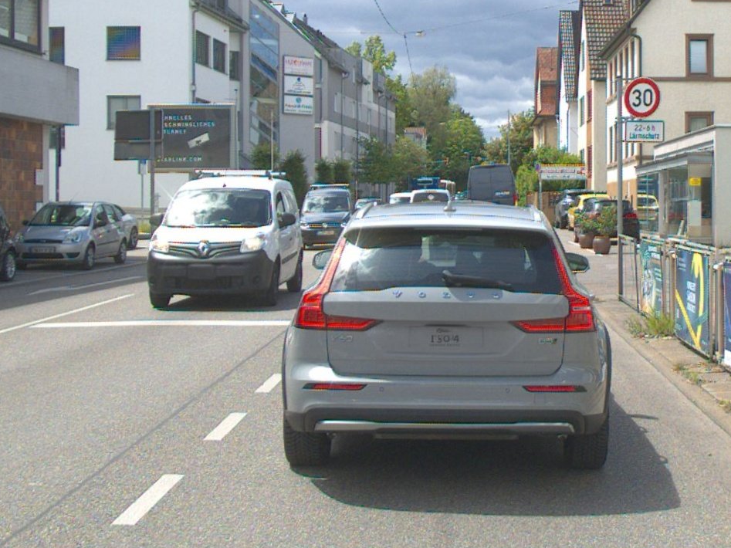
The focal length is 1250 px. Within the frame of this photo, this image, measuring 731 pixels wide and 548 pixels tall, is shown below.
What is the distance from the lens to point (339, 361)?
6.34 m

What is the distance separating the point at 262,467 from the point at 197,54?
186 ft

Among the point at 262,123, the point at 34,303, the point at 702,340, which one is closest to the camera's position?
the point at 702,340

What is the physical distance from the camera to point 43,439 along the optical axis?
8.16 meters

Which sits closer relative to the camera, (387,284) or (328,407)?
(328,407)

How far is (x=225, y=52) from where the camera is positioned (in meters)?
68.2

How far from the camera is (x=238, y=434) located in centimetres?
827

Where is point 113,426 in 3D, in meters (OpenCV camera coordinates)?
(-1.67, 0.96, 8.61)

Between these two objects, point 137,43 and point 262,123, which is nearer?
point 137,43

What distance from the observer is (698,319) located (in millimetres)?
11879

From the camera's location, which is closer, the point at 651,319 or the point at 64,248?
the point at 651,319

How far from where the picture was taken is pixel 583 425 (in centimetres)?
615

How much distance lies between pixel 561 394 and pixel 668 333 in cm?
768

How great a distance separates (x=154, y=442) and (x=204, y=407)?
55.5 inches

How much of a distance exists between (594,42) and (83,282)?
145 feet

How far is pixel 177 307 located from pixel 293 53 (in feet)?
185

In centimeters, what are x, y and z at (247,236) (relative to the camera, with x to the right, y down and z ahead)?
(-165, -50, 1782)

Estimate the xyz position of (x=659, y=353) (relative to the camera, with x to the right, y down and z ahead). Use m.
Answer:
(2.89, 0.75, 12.09)

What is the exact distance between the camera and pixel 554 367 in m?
6.24

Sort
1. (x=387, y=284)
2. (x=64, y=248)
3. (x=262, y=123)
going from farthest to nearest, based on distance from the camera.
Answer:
1. (x=262, y=123)
2. (x=64, y=248)
3. (x=387, y=284)

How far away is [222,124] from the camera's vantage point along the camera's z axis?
2164 inches

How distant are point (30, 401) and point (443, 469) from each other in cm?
392

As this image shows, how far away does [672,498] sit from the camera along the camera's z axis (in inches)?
254
